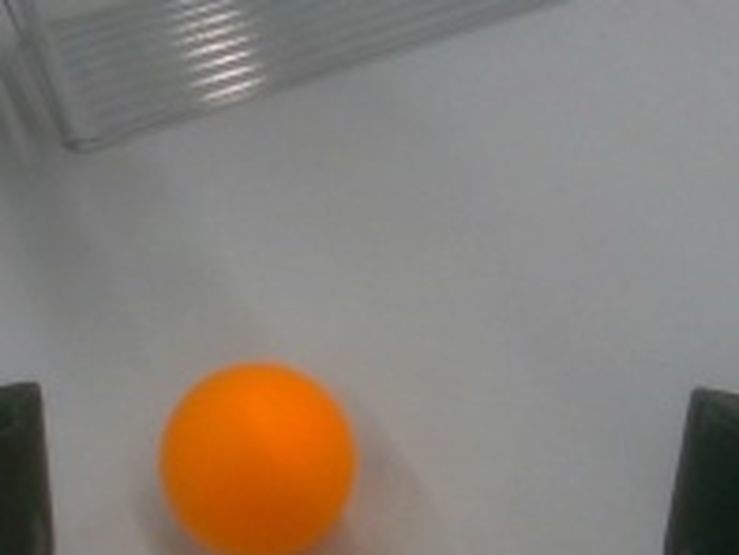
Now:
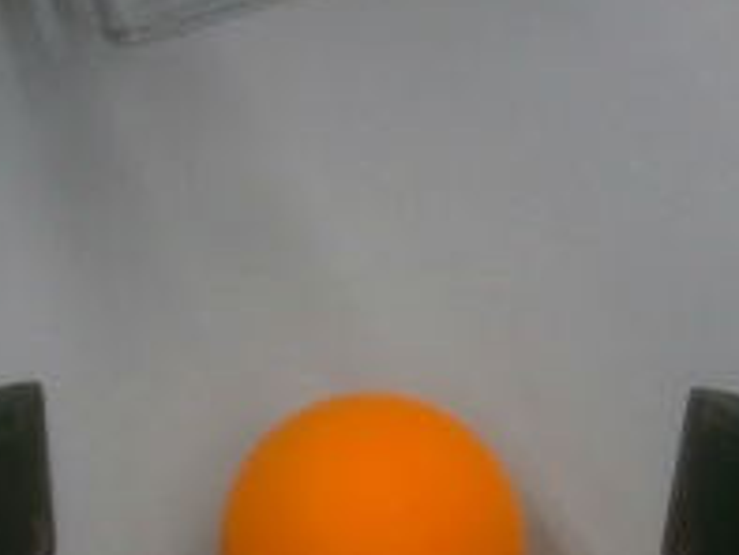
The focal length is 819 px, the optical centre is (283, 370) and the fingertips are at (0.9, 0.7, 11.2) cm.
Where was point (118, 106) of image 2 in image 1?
[75, 196]
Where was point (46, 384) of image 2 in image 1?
[42, 385]
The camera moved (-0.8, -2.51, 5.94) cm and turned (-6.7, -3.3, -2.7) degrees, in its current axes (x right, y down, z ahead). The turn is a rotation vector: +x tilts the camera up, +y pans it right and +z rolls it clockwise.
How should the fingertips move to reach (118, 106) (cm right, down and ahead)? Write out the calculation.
Same point in image 1: (75, 196)
Lens distortion: small
Without the rotation = (75, 196) rotated by (6.7, 3.3, 2.7) degrees = (129, 87)
Disparity in y = 87 - 106 = -19 px
Pixels from centre = 87 - 370 = -283 px
Depth = (focal length × move down - pixels from centre × move ahead) / disparity = (819 × (-2.51) - (-283) × 5.94) / (-19) = (-2055.69 - (-1681.02)) / (-19) = -374.67 / (-19) = 19.7 cm
Right of the camera = (x - centre x) × depth / focal length = (118 - 283) × 19.7 / 819 = -4.0 cm
Down from the camera = (y - centre y) × depth / focal length = (106 - 370) × 19.7 / 819 = -6.4 cm
From the fingertips = (right, down, depth) - fingertips = (-4.0, -6.4, 19.7) - (0.9, 0.7, 11.2) = (-4.9, -7.1, 8.5) cm
Would the fingertips close on that exact spot? no
